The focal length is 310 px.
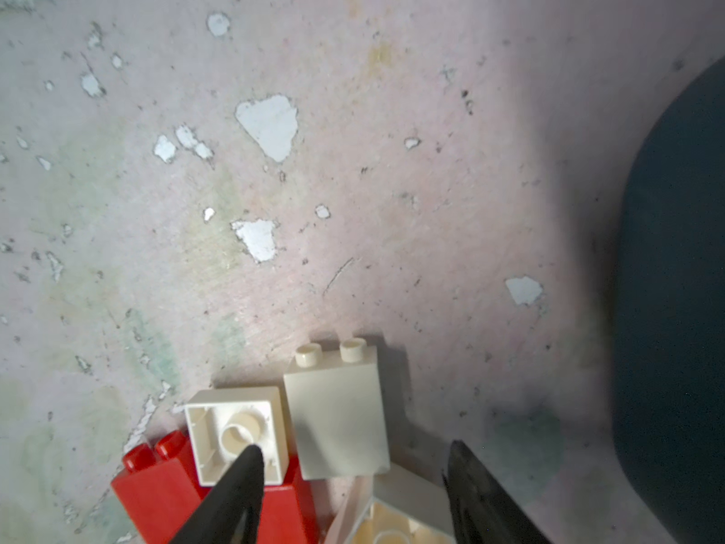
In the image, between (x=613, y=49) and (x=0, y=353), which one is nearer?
(x=613, y=49)

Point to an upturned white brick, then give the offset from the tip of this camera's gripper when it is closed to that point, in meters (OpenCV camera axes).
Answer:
(237, 435), offset (-0.043, 0.005, 0.021)

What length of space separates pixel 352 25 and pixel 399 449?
0.454 feet

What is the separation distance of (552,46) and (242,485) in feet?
0.47

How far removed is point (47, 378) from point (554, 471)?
20.6 cm

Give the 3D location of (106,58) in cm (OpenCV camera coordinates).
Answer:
(-8.4, -6.5, 9.9)

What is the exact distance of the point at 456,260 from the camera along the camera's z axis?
10.6 cm

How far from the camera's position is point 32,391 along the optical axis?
12.0 centimetres

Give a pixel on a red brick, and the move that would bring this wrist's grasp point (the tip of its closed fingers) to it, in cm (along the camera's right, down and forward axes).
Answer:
(161, 494), offset (-7.0, 2.4, 1.6)

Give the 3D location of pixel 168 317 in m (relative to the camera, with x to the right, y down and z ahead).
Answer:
(-0.074, 0.017, 0.113)

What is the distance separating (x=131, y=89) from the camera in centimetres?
10.0

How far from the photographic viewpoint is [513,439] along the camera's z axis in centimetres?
11.6

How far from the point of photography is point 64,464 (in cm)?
12.6

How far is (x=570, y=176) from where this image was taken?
0.330 ft

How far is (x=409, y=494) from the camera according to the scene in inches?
4.24

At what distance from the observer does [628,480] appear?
0.351 feet

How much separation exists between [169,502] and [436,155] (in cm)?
15.1

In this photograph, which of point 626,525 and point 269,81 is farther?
point 626,525

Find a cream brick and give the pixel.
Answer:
(336, 414)

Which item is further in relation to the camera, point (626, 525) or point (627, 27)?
point (626, 525)
